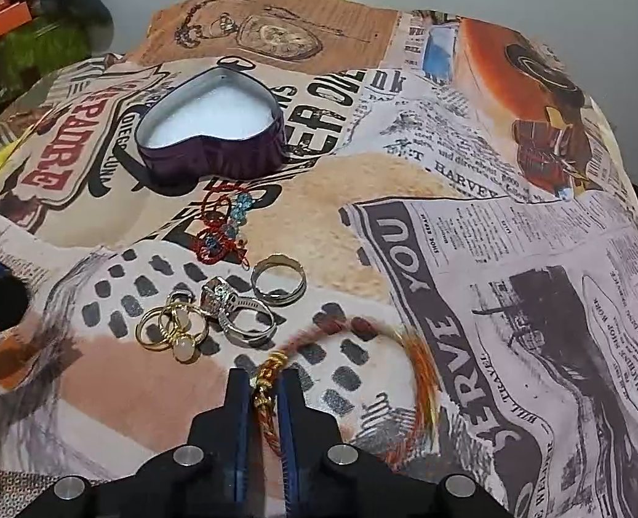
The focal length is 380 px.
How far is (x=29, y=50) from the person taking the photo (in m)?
1.016

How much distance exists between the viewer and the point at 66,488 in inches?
2.05

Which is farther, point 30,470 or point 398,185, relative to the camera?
point 398,185

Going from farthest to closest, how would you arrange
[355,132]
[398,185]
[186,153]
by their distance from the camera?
[355,132], [186,153], [398,185]

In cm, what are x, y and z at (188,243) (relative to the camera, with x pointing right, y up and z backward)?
(-6.0, 0.8, -16.8)

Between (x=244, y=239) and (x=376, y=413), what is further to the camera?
(x=244, y=239)

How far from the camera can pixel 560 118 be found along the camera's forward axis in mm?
436

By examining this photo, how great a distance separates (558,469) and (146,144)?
0.975 ft

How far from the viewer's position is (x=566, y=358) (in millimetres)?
169

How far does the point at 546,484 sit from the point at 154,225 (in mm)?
241

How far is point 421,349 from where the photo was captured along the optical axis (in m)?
0.139

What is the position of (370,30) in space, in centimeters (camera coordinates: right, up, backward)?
(10.9, 41.3, -59.7)

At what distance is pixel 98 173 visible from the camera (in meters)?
0.253

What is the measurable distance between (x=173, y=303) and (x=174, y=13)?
603 mm

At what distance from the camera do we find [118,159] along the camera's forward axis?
26.4 centimetres

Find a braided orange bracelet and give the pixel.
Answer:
[416,367]

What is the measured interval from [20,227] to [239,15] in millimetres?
493

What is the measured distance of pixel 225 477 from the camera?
6.9 centimetres
